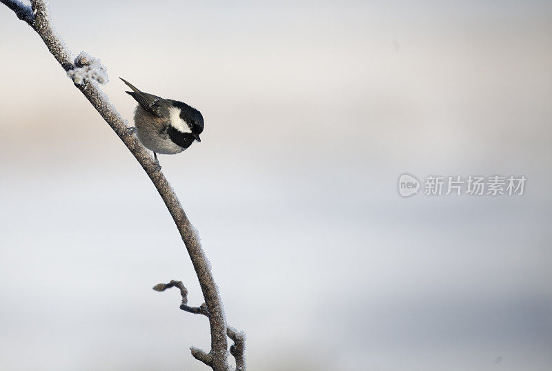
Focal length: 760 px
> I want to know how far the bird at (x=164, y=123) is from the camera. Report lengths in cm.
75.1 centimeters
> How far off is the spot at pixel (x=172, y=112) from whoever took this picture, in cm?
76.4 centimeters
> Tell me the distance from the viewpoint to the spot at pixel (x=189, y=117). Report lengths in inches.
29.0 inches
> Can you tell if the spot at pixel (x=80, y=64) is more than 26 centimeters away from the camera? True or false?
true
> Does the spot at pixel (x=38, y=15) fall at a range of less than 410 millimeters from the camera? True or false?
false
